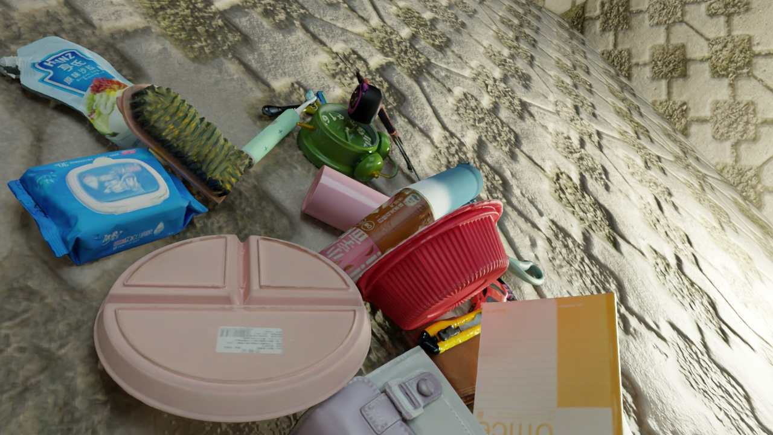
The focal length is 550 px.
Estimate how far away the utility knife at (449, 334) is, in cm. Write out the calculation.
Opposite edges: (416, 344), (481, 312)
Real size across the view ~ 8.4 cm
Apparent size = sqrt((481 - 416)**2 + (344 - 312)**2) = 72 px
Depth = focal length * real size / apparent size = 550 * 8.4 / 72 = 64.2 cm
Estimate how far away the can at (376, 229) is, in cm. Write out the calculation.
Opposite edges: (338, 265), (425, 198)
Real size across the view ~ 12.4 cm
Apparent size = sqrt((425 - 338)**2 + (265 - 198)**2) = 110 px
Depth = focal length * real size / apparent size = 550 * 12.4 / 110 = 62.0 cm
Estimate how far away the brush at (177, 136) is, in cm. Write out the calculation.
Opposite edges: (126, 88), (236, 183)
Real size across the view ~ 15.4 cm
Apparent size = sqrt((236 - 126)**2 + (183 - 88)**2) = 145 px
Depth = focal length * real size / apparent size = 550 * 15.4 / 145 = 58.4 cm
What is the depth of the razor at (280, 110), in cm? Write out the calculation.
Opposite edges: (263, 115), (324, 95)
Real size across the view ~ 9.8 cm
Apparent size = sqrt((324 - 263)**2 + (115 - 95)**2) = 64 px
Depth = focal length * real size / apparent size = 550 * 9.8 / 64 = 84.2 cm
